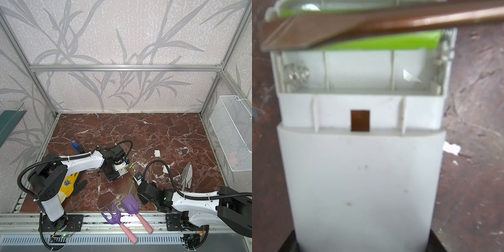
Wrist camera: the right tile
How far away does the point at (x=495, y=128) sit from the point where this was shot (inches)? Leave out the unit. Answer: 3.1
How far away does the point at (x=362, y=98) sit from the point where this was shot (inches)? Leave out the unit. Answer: 2.4
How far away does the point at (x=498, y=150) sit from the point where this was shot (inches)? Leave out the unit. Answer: 3.3
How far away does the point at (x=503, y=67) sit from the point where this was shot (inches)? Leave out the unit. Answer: 2.8
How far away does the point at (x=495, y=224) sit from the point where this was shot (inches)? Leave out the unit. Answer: 3.8
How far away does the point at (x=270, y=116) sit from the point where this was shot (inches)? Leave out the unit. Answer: 3.0
